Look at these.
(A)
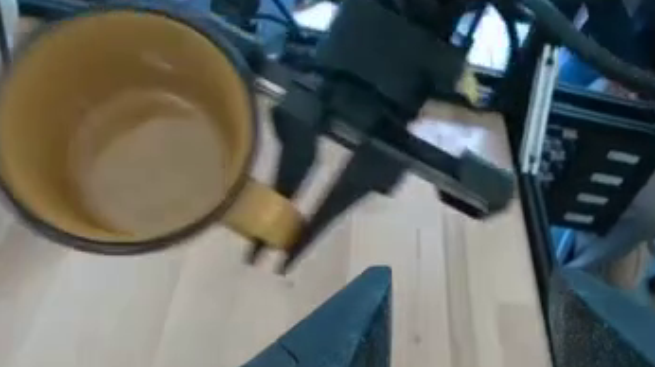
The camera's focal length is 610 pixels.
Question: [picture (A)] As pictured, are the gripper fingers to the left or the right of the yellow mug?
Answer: Right.

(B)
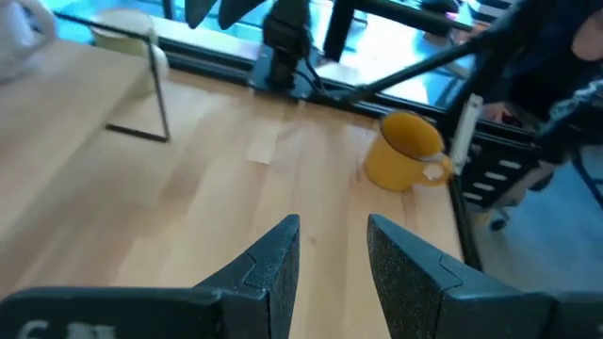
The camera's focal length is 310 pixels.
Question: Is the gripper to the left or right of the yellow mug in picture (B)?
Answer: Left.

